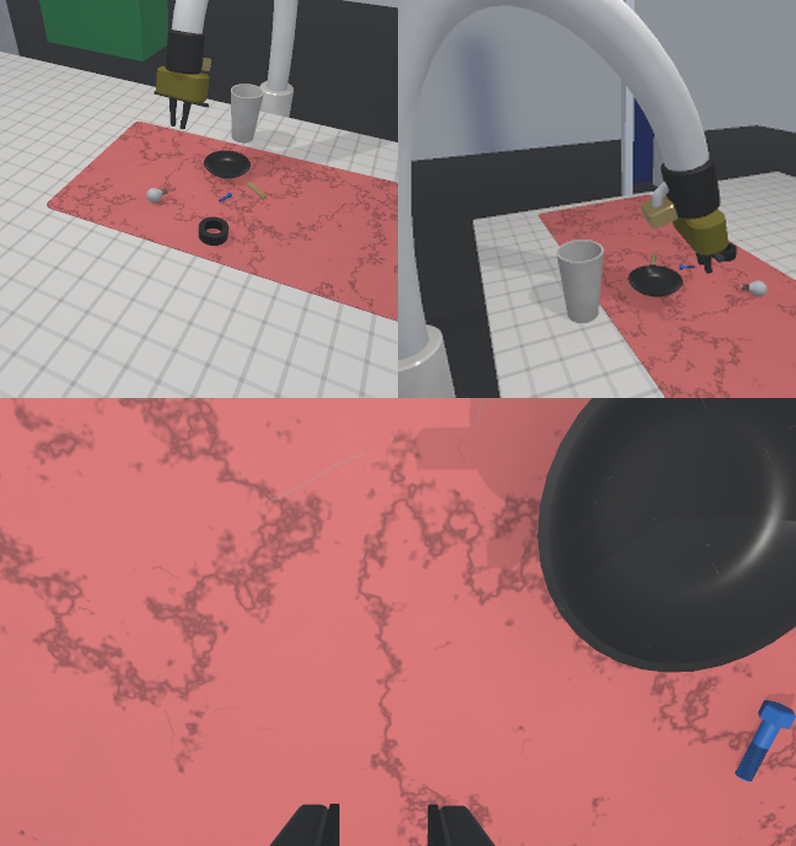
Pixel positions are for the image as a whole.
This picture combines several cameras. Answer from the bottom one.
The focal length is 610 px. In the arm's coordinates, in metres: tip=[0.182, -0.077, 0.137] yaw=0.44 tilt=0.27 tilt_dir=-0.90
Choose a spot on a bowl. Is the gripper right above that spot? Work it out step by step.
Bowl: at (674, 528)
Spot straight below the gripper: (368, 635)
Error right in the picture ~ 0.090 m
Error up in the picture ~ 0.035 m
Picture right, in the arm's axes = (cos(yaw), sin(yaw)) = (cos(0.44), sin(0.44)) = (0.905, 0.426)
Picture up, in the arm's axes = (-sin(yaw), cos(yaw)) = (-0.426, 0.905)
Move = error right * picture right + error up * picture up = 0.090 * (0.905, 0.426) + 0.035 * (-0.426, 0.905) = (0.067, 0.070) m
Goal = tip + move = (0.182, -0.077) + (0.067, 0.070) = (0.249, -0.007) m
Length of the move = sqrt(0.067**2 + 0.070**2) = 0.097 m
Lined up (within 0.02 m)? 0.097 >= 0.02, so no
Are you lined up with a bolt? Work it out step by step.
Bolt: at (763, 737)
Spot straight below the gripper: (368, 635)
Error right in the picture ~ 0.134 m
Error up in the picture ~ -0.037 m
Picture right, in the arm's axes = (cos(yaw), sin(yaw)) = (cos(0.44), sin(0.44)) = (0.905, 0.426)
Picture up, in the arm's axes = (-sin(yaw), cos(yaw)) = (-0.426, 0.905)
Move = error right * picture right + error up * picture up = 0.134 * (0.905, 0.426) + (-0.037) * (-0.426, 0.905) = (0.137, 0.024) m
Goal = tip + move = (0.182, -0.077) + (0.137, 0.024) = (0.319, -0.053) m
Length of the move = sqrt(0.137**2 + 0.024**2) = 0.139 m
Lined up (within 0.02 m)? 0.139 >= 0.02, so no
